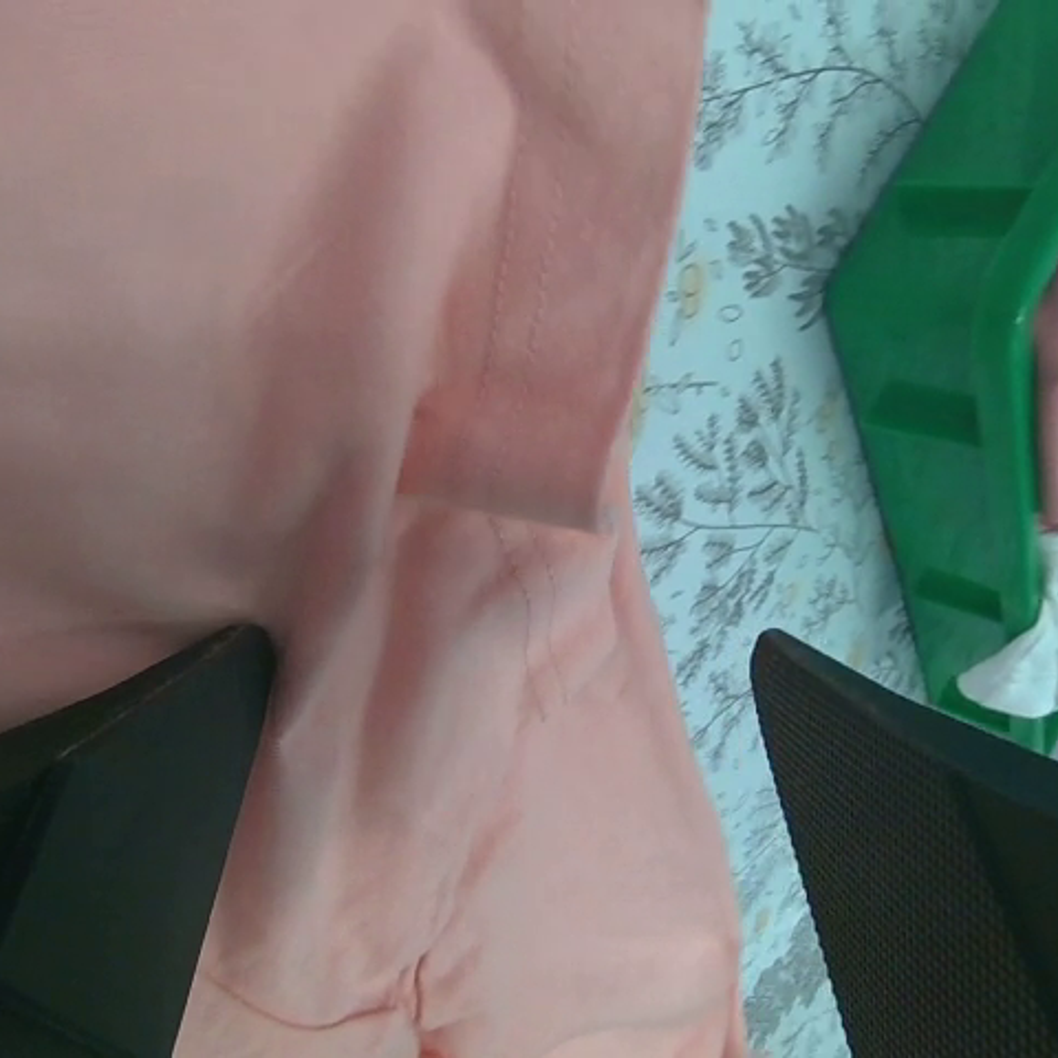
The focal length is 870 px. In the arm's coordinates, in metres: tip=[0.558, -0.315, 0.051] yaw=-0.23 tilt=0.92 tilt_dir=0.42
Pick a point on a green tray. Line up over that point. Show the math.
Green tray: at (940, 281)
Where the gripper would land: (425, 605)
Offset right in the picture ≈ 0.170 m
Offset up in the picture ≈ 0.051 m
Picture right, in the arm's axes = (cos(yaw), sin(yaw)) = (cos(-0.23), sin(-0.23)) = (0.974, -0.228)
Picture up, in the arm's axes = (-sin(yaw), cos(yaw)) = (0.228, 0.974)
Move = offset right · picture right + offset up · picture up = 0.170 · (0.974, -0.228) + 0.051 · (0.228, 0.974) = (0.177, 0.011) m
New position = tip + move = (0.558, -0.315) + (0.177, 0.011) = (0.735, -0.304) m
Length of the move = √(0.177² + 0.011²) = 0.177 m
Lined up before moving (within 0.02 m)? 0.177 ≥ 0.02, so no
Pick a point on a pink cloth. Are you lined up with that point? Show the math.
Pink cloth: at (234, 309)
Where the gripper would land: (425, 605)
Offset right in the picture ≈ -0.027 m
Offset up in the picture ≈ 0.056 m
Picture right, in the arm's axes = (cos(yaw), sin(yaw)) = (cos(-0.23), sin(-0.23)) = (0.974, -0.228)
Picture up, in the arm's axes = (-sin(yaw), cos(yaw)) = (0.228, 0.974)
Move = offset right · picture right + offset up · picture up = -0.027 · (0.974, -0.228) + 0.056 · (0.228, 0.974) = (-0.014, 0.061) m
New position = tip + move = (0.558, -0.315) + (-0.014, 0.061) = (0.544, -0.254) m
Length of the move = √((-0.014)² + 0.061²) = 0.063 m
Lined up (within 0.02 m)? 0.063 ≥ 0.02, so no
